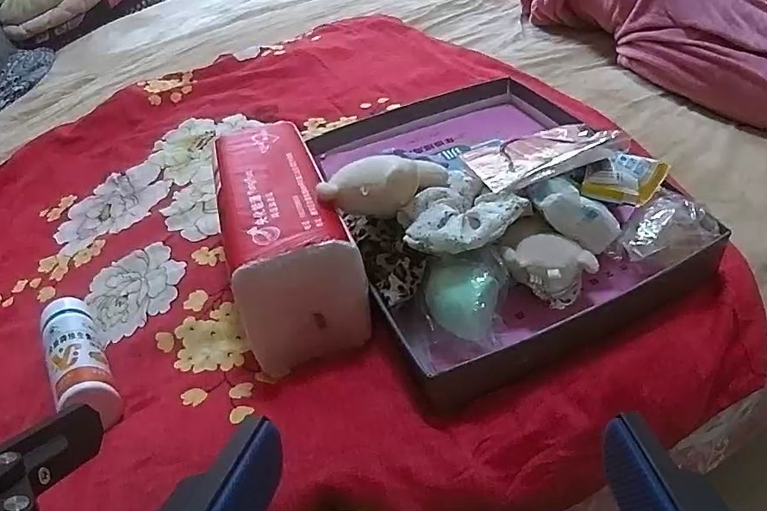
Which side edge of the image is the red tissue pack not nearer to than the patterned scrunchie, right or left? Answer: Right
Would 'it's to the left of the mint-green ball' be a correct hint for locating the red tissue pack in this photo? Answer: Yes
